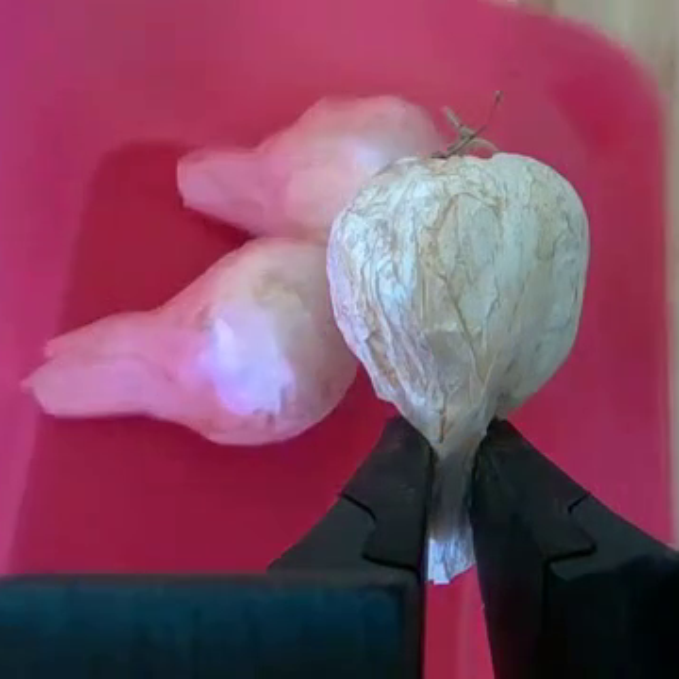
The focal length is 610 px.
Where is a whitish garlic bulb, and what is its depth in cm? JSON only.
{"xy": [459, 229], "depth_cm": 9.1}
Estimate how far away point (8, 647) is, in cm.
3.5
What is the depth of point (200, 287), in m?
0.124
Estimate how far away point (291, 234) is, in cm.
13.5
